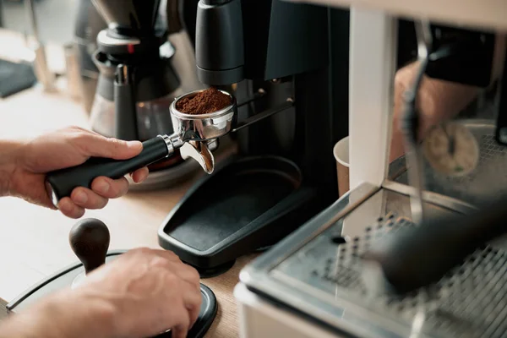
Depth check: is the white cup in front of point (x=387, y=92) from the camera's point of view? No.
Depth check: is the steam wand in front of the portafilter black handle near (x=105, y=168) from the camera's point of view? Yes.
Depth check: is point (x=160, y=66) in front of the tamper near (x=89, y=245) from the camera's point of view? No.
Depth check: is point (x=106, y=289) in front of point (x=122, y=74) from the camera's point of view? Yes.
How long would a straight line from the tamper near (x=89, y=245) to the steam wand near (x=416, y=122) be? 39.4 cm.
